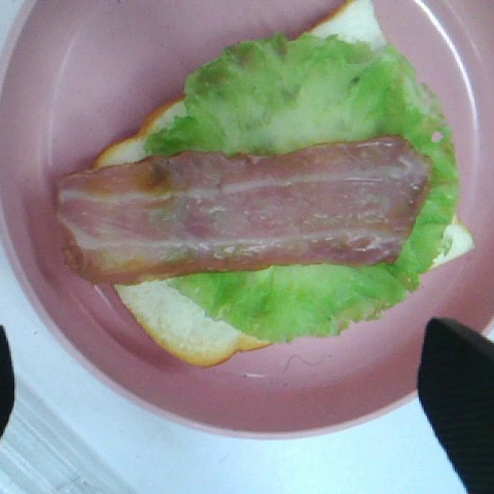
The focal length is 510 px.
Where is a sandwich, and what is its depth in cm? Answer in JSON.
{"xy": [278, 205], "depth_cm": 17.5}
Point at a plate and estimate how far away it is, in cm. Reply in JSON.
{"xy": [89, 66], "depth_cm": 19.3}
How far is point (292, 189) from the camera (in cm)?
17.5
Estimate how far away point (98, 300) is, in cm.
20.2
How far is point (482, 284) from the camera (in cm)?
21.1
